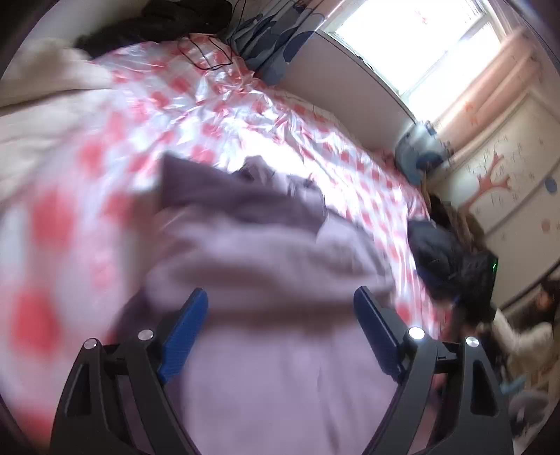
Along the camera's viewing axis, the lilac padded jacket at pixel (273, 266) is 24.3 centimeters out.
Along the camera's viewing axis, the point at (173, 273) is 19.5 centimeters out.
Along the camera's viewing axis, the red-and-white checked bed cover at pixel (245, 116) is 59.0 centimeters out.
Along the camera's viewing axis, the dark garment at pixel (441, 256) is 67.7 centimeters out.
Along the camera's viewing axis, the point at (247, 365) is 19.6 centimeters out.
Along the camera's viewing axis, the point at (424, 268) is 68.7 centimeters out.
